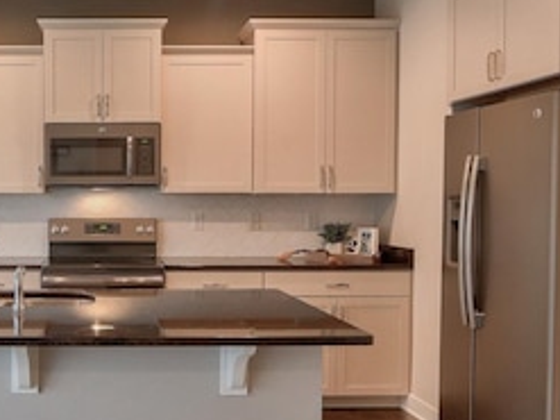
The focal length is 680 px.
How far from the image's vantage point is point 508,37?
355 cm

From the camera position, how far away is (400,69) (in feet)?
15.9

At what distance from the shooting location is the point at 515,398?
3.39 metres

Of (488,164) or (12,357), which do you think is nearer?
(12,357)

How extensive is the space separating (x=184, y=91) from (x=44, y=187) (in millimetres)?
1141

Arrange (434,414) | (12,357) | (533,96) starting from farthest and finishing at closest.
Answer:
1. (434,414)
2. (533,96)
3. (12,357)

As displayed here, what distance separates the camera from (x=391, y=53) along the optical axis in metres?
4.85

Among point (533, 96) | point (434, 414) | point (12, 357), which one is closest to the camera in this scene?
point (12, 357)

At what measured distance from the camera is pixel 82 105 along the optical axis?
4348 millimetres

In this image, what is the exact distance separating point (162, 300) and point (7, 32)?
2.89 meters

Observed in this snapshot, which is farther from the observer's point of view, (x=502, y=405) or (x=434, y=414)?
(x=434, y=414)

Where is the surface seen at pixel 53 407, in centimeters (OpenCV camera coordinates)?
(-76, 67, 217)

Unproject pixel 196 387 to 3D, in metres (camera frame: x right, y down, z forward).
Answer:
(-0.29, 0.60, 2.28)

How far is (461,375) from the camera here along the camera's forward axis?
3.83 m

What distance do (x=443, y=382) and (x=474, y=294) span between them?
27.6 inches

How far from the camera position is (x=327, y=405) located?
4616mm

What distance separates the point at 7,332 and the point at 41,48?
293cm

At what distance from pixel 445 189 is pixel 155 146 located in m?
1.76

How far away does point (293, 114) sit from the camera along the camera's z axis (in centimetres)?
473

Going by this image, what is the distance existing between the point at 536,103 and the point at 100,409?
7.32 feet

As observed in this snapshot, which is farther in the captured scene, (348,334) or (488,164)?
(488,164)

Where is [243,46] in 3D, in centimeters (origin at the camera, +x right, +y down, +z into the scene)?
(-28, -110, 472)

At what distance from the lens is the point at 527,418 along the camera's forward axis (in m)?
3.31
